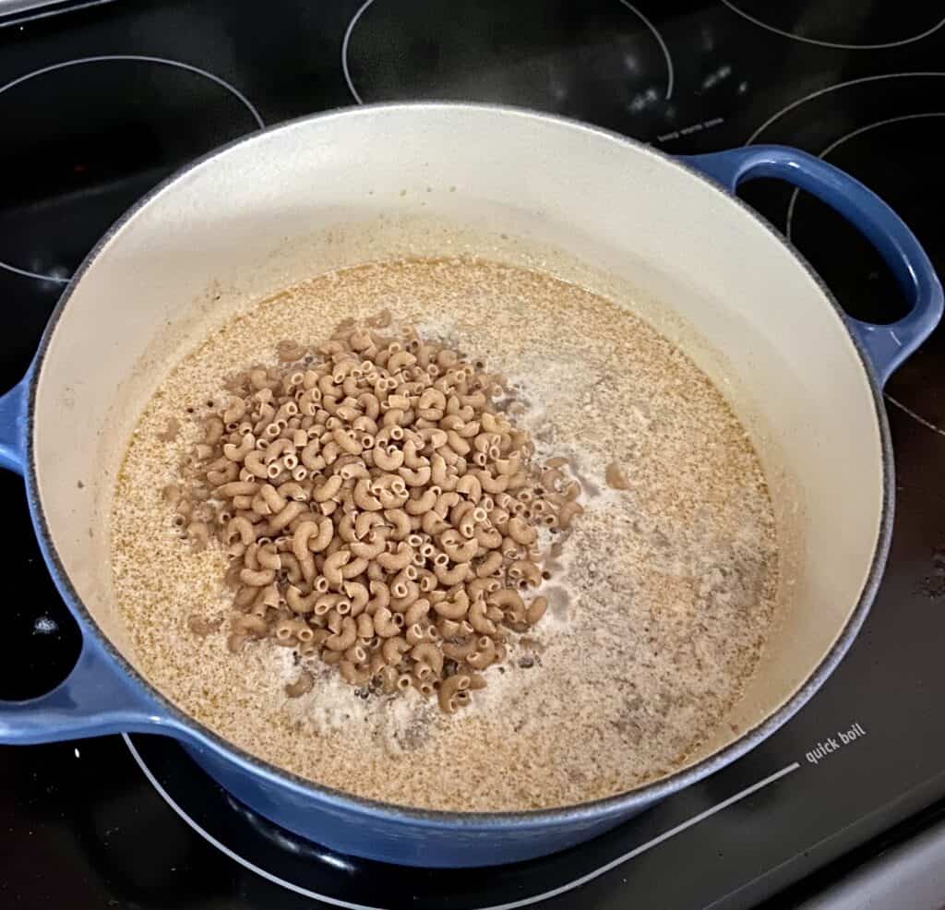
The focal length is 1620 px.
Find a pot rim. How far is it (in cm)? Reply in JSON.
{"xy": [448, 816], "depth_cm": 49.2}
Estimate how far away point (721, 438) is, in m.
0.698
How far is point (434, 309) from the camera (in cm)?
72.4
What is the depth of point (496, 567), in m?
0.623
